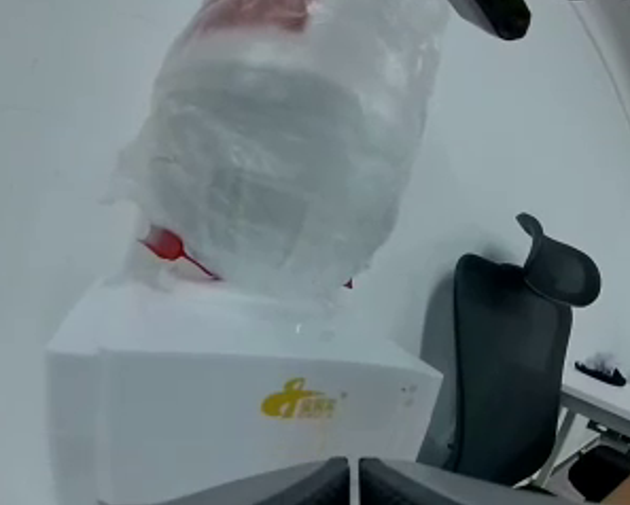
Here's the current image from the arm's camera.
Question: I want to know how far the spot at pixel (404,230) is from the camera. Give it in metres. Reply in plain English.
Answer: The camera is separated from the spot at pixel (404,230) by 0.562 metres.

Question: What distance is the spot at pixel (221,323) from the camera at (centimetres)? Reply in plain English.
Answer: The depth of the spot at pixel (221,323) is 21.2 centimetres.

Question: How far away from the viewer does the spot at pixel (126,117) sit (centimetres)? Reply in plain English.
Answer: The estimated depth of the spot at pixel (126,117) from the camera is 35.8 centimetres.

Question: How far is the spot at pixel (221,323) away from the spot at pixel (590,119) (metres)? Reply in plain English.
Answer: The straight-line distance between the spot at pixel (221,323) and the spot at pixel (590,119) is 1.397 metres.

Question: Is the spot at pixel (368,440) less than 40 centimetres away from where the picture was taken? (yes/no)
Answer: yes

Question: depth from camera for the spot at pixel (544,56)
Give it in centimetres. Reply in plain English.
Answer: The spot at pixel (544,56) lies at roughly 74.2 centimetres from the camera.

